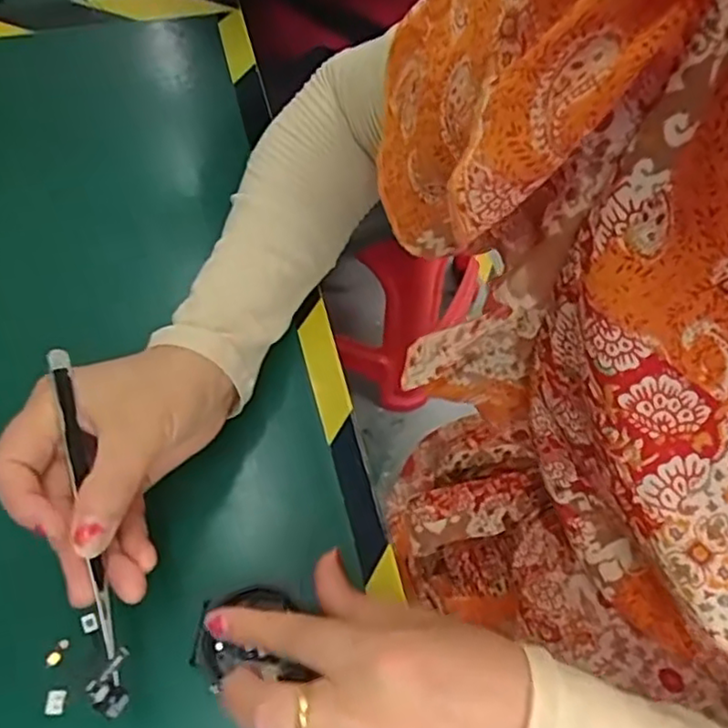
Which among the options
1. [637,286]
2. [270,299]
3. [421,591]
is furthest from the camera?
[421,591]

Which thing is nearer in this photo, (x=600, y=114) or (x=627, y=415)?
(x=600, y=114)

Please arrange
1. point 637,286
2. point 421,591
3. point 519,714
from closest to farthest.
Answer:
1. point 637,286
2. point 519,714
3. point 421,591

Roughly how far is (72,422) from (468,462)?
29.9cm

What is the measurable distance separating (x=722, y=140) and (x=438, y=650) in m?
0.21

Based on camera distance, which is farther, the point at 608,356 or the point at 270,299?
the point at 270,299

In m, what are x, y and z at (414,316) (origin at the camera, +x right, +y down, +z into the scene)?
(0.076, -0.072, 0.987)

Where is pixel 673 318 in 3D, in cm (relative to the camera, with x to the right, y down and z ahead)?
(11.0, -1.6, 23.4)

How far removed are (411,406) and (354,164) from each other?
79.6 centimetres

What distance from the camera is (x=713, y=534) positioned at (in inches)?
9.67

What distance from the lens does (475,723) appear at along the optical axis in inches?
9.65

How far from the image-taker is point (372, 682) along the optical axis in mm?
244

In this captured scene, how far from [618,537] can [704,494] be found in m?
0.10

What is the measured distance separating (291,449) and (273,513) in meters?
0.04

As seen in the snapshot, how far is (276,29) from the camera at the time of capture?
54.7 cm

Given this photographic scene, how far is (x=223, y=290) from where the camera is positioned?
32.7 cm

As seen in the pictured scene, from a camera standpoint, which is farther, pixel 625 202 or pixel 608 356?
pixel 608 356

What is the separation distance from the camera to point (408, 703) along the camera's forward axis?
24.3 centimetres

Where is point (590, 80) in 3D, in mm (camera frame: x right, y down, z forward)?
(68, -85, 195)

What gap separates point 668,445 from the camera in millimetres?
243

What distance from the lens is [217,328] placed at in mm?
319

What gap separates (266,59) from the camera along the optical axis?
56.3cm

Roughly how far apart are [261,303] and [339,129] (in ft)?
0.38
